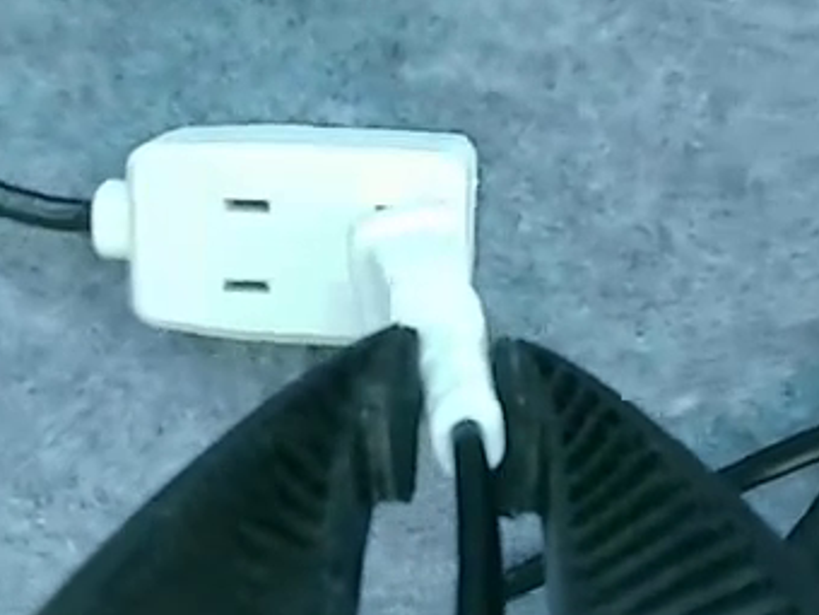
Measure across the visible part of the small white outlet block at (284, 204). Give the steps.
Physical span ≈ 2.9 cm
Edge pixels: (277, 341), (288, 127)
Apparent span = sqrt((288 - 277)^2 + (341 - 127)^2) = 214 px
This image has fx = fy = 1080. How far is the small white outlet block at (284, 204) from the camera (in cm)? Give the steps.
Depth = focal length * physical span / apparent span = 1080 * 2.9 / 214 = 14.6 cm
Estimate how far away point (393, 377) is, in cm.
11.5
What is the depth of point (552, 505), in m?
0.101
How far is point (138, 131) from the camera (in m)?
0.152
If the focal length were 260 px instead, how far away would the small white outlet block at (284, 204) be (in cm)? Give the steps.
Depth = focal length * physical span / apparent span = 260 * 2.9 / 214 = 3.5 cm
